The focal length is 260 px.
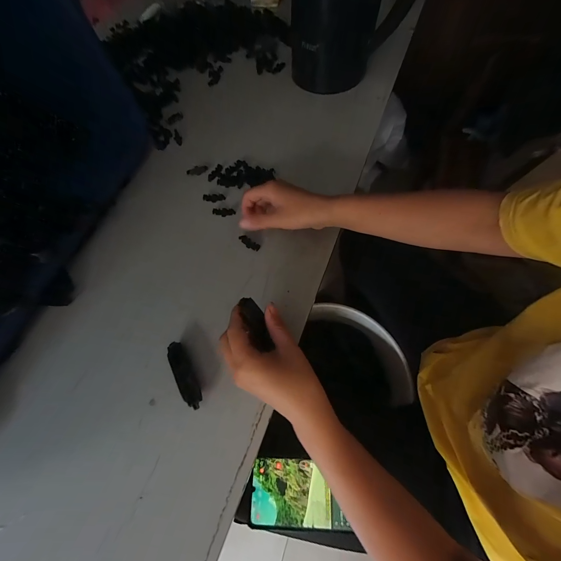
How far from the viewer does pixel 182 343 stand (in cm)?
32.1

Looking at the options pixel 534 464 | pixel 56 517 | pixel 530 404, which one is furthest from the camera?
pixel 56 517

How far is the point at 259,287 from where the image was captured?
357mm

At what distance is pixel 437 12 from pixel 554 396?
846 millimetres

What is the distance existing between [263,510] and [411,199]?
0.43m

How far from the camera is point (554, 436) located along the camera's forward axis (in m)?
0.21

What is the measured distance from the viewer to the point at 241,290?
0.36 m

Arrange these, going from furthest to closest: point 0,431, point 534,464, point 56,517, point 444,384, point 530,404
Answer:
1. point 444,384
2. point 0,431
3. point 56,517
4. point 530,404
5. point 534,464

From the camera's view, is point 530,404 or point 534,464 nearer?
point 534,464

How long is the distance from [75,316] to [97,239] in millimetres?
119

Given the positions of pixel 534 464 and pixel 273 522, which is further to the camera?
pixel 273 522

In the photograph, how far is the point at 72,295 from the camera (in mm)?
363

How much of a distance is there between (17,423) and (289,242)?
1.309ft

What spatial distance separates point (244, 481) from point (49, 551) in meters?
0.19

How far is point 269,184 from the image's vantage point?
33.0 centimetres

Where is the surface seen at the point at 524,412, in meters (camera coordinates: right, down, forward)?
(0.223, 0.120, 0.235)

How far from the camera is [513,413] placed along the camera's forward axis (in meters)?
0.24

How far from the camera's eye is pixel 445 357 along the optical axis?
0.41 metres

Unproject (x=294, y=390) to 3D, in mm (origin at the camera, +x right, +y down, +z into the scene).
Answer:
(13, 99, 231)

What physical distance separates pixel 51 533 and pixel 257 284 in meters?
0.33

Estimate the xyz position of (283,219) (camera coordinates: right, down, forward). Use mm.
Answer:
(4, -77, 326)

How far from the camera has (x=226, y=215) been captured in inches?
16.07

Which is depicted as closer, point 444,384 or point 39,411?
point 39,411
